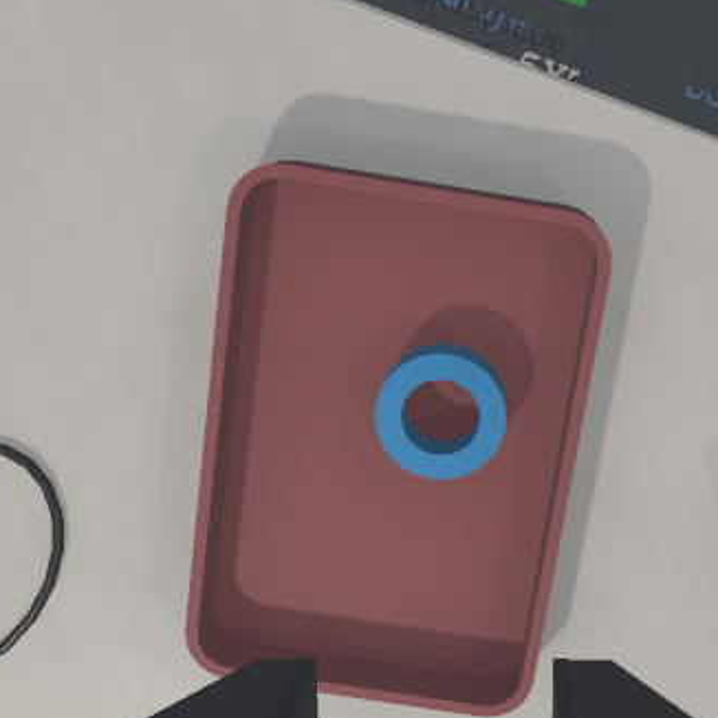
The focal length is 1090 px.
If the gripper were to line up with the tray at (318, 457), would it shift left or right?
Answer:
left
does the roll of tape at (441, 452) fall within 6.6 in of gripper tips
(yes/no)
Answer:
No
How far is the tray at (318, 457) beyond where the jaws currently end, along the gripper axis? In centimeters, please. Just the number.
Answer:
31.8
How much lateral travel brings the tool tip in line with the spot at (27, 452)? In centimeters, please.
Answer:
left 19.9
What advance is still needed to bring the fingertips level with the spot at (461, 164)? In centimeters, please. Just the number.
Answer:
31.9
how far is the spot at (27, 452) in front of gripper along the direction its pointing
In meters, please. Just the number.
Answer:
0.321
